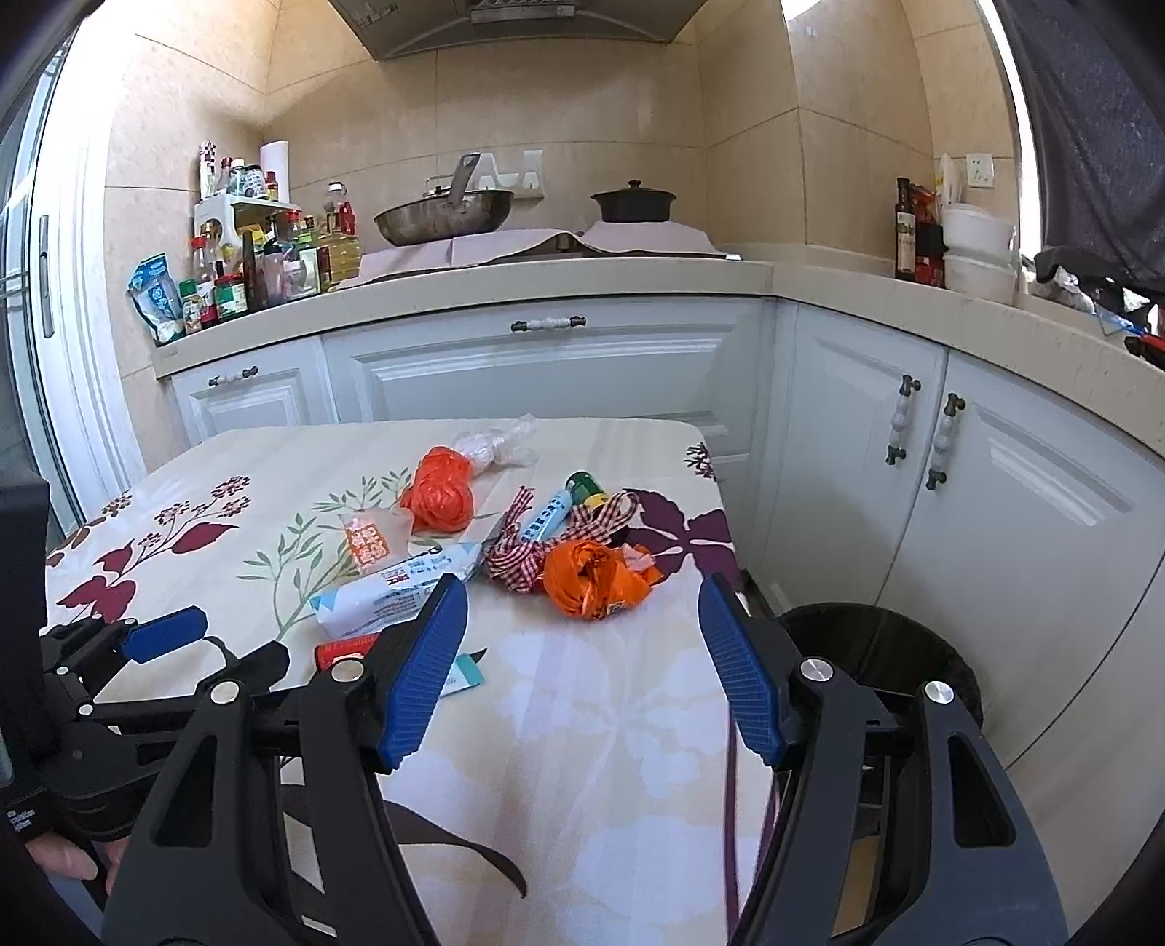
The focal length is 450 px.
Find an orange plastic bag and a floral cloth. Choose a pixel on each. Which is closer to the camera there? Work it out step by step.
Orange plastic bag: pixel (588, 579), depth ≈ 22.2 cm
Floral cloth: pixel (580, 783), depth ≈ 14.5 cm
Comparison: 14.5 < 22.2
Closer to the camera: floral cloth
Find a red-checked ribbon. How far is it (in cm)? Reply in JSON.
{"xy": [515, 559], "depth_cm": 24.0}
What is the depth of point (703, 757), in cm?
15.1
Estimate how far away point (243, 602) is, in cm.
23.0
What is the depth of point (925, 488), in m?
0.44
